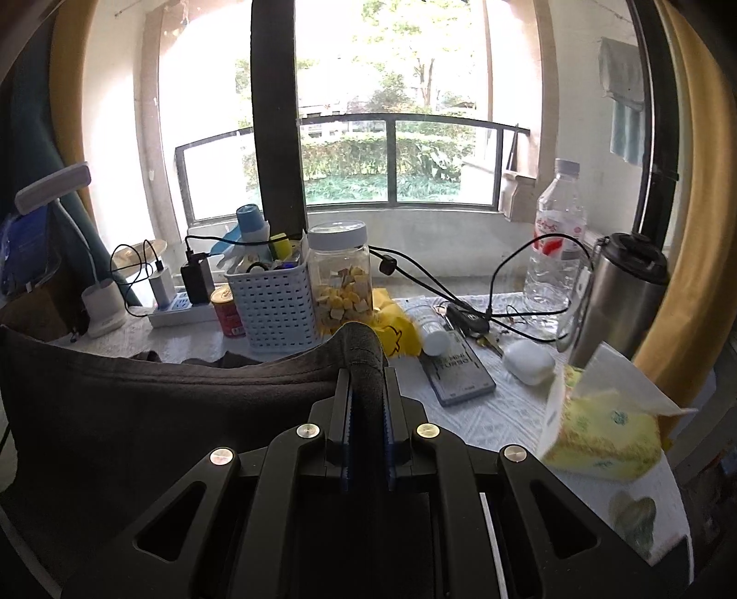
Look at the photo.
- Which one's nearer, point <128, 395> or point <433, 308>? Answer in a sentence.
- Of point <128, 395> and point <433, 308>, the lower depth value goes to point <128, 395>.
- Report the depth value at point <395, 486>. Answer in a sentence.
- Seen from the camera, point <395, 486> lies at a depth of 6.3 centimeters.
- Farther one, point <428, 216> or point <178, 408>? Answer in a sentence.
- In terms of distance to the camera, between point <428, 216> and point <178, 408> the larger belongs to point <428, 216>.
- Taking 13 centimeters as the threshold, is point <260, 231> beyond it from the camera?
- yes
